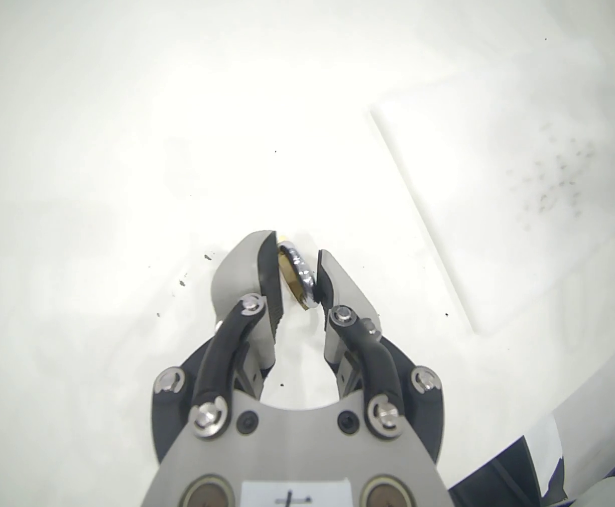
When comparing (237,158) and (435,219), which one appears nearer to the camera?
(237,158)

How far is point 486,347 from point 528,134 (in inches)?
7.46

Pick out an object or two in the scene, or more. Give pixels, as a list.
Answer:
- lock (294,278)

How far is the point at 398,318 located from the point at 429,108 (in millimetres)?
165

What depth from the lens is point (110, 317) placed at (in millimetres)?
146

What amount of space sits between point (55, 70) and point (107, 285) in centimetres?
15.1

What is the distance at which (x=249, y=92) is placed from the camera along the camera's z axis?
0.163m

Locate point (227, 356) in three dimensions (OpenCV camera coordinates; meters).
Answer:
(-0.025, 0.033, 0.074)

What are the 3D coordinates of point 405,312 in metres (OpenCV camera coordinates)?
(0.074, 0.045, 0.181)

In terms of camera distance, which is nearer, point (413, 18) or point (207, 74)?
point (207, 74)

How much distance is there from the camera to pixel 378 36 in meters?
0.181

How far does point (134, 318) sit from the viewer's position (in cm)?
14.8

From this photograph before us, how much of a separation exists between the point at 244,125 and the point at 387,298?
15.9cm

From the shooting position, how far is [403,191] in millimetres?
181

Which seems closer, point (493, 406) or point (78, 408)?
point (78, 408)

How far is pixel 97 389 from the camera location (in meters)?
0.143

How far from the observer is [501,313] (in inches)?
7.69

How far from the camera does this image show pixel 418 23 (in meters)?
0.188
